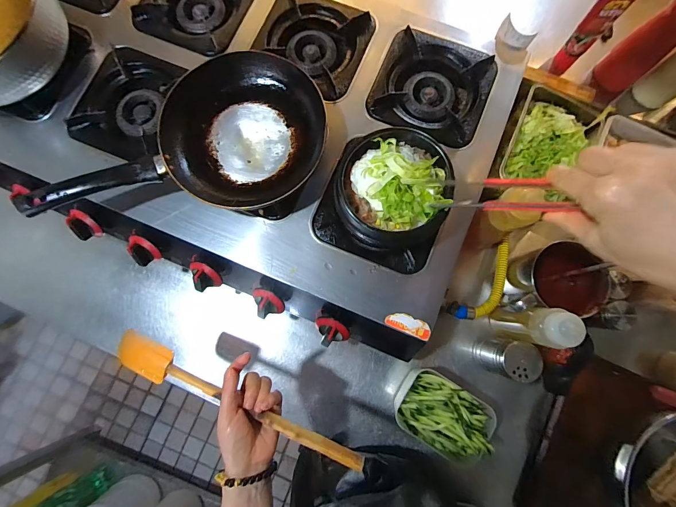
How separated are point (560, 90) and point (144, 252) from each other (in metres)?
0.789

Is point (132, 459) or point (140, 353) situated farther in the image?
point (132, 459)

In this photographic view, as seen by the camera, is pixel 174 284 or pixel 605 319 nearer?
pixel 605 319

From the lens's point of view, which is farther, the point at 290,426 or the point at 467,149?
the point at 467,149

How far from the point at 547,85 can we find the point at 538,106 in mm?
37

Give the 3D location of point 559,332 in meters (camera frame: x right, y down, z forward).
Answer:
(0.298, 0.106, 0.441)

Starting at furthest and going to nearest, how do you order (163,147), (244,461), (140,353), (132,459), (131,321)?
1. (132,459)
2. (131,321)
3. (163,147)
4. (140,353)
5. (244,461)

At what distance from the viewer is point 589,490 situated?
523mm

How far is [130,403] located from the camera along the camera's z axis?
1.351 meters

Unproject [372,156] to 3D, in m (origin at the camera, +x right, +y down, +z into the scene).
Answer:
(0.047, -0.131, 0.444)

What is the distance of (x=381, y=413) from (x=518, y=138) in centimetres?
55.4

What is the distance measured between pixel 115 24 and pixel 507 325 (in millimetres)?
858

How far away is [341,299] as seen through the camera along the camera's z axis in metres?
0.482

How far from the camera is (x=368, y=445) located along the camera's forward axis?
1.884 ft

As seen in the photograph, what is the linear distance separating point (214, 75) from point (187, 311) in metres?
0.406

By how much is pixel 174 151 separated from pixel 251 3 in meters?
0.315

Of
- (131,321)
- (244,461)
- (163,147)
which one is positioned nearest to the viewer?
(244,461)

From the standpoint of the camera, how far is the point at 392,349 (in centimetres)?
52.8

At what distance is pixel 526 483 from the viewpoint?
0.558 meters

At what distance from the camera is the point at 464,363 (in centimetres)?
60.9

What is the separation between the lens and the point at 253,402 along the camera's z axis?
15.29 inches

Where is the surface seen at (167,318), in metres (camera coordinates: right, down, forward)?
(-0.322, 0.123, 0.619)

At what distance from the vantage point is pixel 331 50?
0.572m
